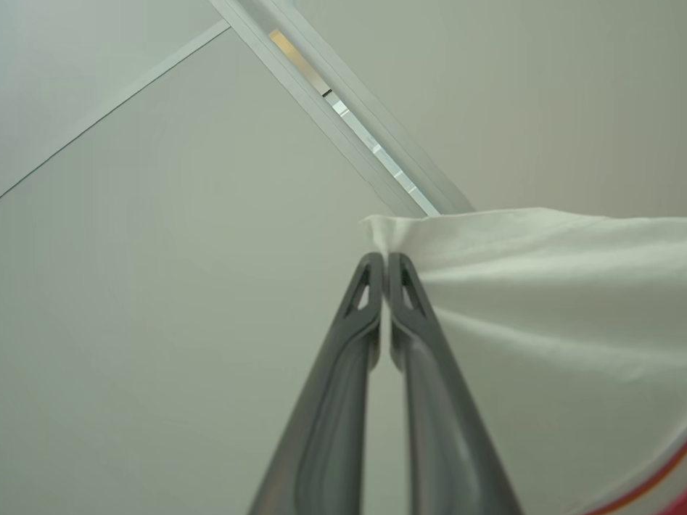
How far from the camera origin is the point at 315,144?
1.520 ft

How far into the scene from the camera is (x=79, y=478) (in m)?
0.46

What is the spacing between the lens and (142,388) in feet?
1.50

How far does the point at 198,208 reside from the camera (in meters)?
0.47

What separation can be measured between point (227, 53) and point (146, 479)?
558mm

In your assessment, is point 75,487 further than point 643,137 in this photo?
Yes

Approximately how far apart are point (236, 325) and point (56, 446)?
28.0 centimetres

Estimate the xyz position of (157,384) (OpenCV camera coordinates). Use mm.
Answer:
(-228, 156, 456)

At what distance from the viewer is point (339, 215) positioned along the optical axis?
44.9cm

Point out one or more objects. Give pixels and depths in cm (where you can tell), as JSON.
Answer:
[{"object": "light rail", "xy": [346, 118], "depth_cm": 45.8}, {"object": "garment", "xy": [636, 336]}]

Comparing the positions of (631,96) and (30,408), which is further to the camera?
(30,408)

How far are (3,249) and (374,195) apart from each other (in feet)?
1.68

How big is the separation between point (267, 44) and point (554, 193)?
0.42 meters

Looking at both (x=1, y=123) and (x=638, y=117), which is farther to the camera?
(x=1, y=123)

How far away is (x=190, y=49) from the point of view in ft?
1.59

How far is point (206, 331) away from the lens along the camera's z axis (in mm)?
455

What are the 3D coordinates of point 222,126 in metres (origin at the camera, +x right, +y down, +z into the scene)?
(-0.161, -0.176, 0.480)

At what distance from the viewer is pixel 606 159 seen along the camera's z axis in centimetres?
41.1
